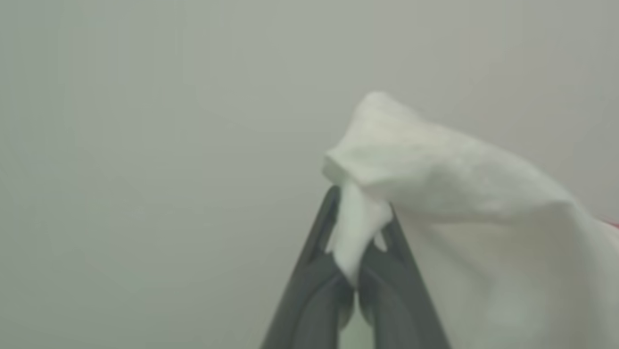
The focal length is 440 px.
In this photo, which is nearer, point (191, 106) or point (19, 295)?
point (191, 106)

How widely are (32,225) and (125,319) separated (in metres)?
0.12

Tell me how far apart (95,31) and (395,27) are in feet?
0.75

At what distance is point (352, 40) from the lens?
336mm

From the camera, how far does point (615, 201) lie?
14.14 inches

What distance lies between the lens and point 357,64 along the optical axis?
13.45 inches

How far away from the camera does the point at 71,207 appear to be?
0.40m

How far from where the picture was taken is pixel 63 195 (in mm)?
394

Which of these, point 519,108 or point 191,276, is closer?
point 519,108

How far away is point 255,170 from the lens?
14.76 inches

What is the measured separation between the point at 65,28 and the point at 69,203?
143 mm

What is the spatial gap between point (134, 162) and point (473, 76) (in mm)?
285

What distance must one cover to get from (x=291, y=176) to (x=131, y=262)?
16.3 cm

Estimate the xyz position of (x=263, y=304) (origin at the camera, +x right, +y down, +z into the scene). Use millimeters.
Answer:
(-41, 119, 414)

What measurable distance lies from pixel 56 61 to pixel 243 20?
148mm

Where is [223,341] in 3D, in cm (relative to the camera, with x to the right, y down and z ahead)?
(-8.0, 15.7, 42.9)

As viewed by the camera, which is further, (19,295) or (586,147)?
(19,295)

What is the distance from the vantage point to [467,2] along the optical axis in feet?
1.05

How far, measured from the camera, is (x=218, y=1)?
13.23 inches

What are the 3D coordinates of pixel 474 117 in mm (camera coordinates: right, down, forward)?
(136, -48, 347)

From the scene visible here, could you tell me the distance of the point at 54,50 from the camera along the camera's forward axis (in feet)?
1.17
